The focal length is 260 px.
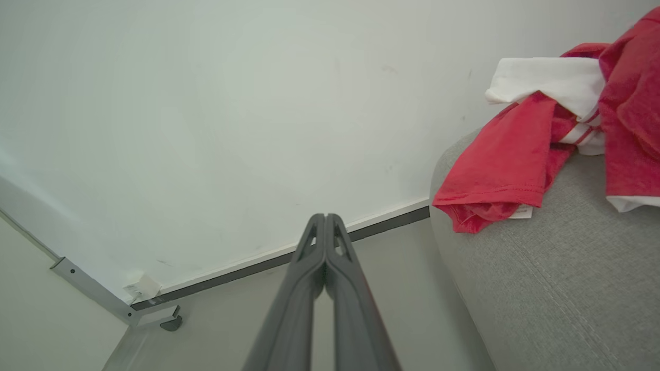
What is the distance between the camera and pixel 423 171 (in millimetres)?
688

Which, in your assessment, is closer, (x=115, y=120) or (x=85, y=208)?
(x=115, y=120)

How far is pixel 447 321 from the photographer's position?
0.503 metres

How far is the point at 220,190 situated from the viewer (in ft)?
2.373

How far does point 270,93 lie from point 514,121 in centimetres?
48.6

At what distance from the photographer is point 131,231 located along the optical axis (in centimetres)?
80.0

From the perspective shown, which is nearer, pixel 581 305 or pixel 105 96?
pixel 581 305

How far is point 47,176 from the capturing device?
2.312ft

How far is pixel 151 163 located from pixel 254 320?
20.46 inches

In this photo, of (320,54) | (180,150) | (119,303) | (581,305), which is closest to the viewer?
(581,305)

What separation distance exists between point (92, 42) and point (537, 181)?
82.6 centimetres

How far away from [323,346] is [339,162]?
1.453 feet

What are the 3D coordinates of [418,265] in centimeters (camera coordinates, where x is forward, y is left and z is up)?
(64.3, -22.7, -20.5)

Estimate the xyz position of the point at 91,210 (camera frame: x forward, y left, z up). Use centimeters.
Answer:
(76.1, 73.7, -7.5)

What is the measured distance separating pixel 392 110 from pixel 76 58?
0.719 metres

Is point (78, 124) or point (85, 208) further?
point (85, 208)

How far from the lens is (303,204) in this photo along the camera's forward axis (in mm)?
742

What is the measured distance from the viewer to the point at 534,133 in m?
0.238

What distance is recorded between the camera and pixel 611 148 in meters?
0.186

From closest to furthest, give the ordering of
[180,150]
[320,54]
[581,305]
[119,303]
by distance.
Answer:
[581,305]
[320,54]
[180,150]
[119,303]

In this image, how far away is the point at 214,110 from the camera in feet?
2.019

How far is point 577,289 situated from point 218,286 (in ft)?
3.234

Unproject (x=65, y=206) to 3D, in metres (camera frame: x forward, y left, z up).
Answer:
(0.754, 0.819, -0.063)
